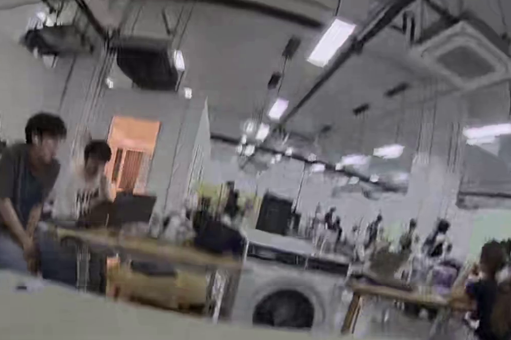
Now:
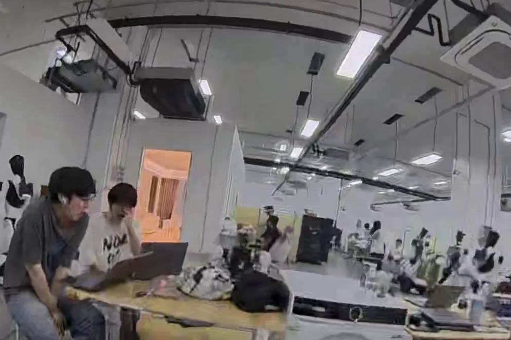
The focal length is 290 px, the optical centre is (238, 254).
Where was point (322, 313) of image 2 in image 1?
[273, 260]
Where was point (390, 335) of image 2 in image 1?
[332, 285]
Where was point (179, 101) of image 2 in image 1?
[154, 72]
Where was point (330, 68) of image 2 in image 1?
[302, 53]
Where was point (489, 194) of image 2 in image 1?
[446, 189]
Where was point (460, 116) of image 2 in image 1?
[426, 113]
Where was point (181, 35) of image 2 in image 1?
[162, 7]
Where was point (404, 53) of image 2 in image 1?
[375, 46]
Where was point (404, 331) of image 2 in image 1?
[346, 283]
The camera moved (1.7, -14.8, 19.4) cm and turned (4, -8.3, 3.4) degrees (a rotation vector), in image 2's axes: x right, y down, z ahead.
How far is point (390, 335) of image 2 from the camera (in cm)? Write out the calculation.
In image 1: (332, 285)
Lens distortion: too large to triangulate
Depth ≈ 121.2 cm
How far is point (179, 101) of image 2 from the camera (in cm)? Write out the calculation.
In image 1: (154, 72)
Lens distortion: too large to triangulate
Depth ≈ 494.7 cm
